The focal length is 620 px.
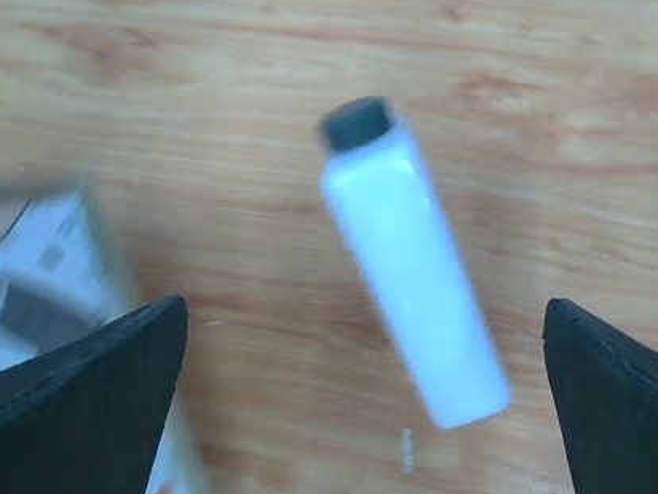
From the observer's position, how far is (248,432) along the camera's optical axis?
0.42m

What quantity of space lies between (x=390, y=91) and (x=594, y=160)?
0.16 m

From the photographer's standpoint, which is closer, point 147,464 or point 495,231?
point 147,464

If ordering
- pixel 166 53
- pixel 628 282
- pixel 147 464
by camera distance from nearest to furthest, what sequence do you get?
1. pixel 147 464
2. pixel 628 282
3. pixel 166 53

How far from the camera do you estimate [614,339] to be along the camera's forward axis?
0.11 m

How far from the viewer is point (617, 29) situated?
43.7 centimetres

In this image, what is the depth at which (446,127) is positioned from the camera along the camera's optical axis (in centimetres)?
44.6

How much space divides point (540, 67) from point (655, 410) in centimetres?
40.4

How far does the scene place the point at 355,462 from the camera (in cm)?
39.8

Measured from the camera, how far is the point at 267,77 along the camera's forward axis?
0.49 meters

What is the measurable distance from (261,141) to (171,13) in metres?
0.15

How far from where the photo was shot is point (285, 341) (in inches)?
16.92

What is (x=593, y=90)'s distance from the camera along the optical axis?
0.43 m

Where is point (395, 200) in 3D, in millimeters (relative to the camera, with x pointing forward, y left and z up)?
(289, -31, 22)

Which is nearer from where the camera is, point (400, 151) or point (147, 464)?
point (147, 464)

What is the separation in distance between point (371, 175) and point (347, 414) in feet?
0.61

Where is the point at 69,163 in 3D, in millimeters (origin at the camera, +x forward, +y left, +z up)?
(507, 203, 66)

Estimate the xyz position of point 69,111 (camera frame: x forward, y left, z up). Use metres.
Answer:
(0.520, 0.209, 0.110)

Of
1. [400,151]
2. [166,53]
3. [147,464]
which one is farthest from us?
[166,53]

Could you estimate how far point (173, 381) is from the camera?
0.491 feet

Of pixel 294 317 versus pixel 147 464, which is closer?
pixel 147 464

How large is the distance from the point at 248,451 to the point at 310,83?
0.885 ft

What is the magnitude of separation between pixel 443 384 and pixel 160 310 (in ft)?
0.70
